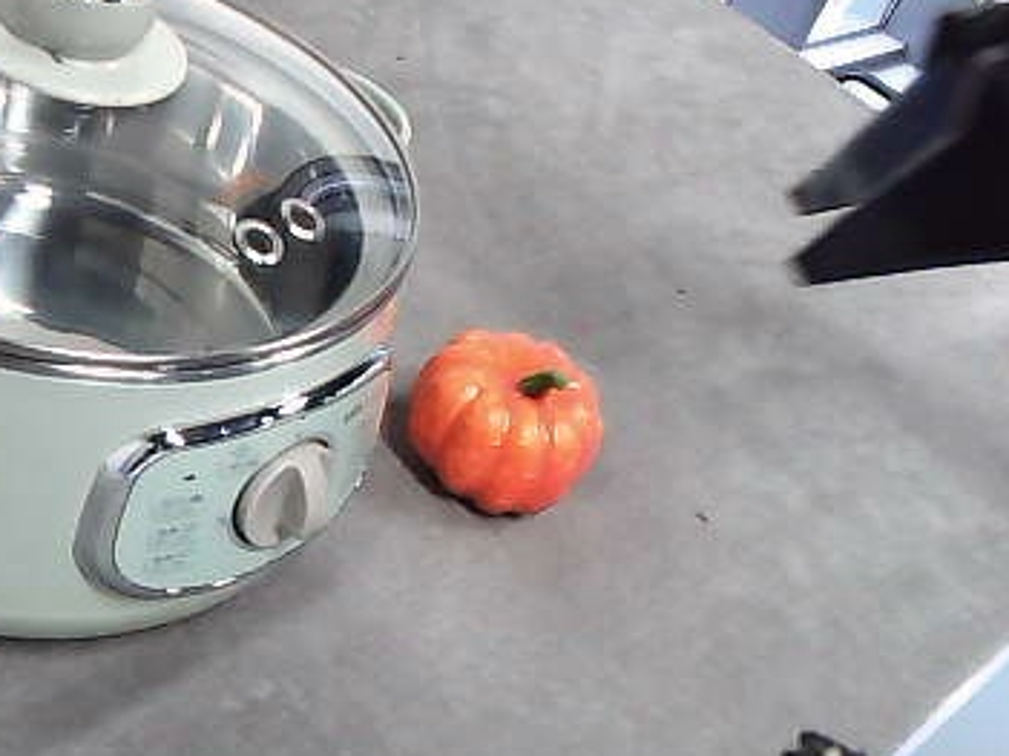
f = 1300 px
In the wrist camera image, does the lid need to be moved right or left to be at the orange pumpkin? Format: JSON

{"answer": "right"}

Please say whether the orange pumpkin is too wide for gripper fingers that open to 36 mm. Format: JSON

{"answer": true}

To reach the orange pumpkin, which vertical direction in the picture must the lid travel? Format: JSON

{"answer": "down"}

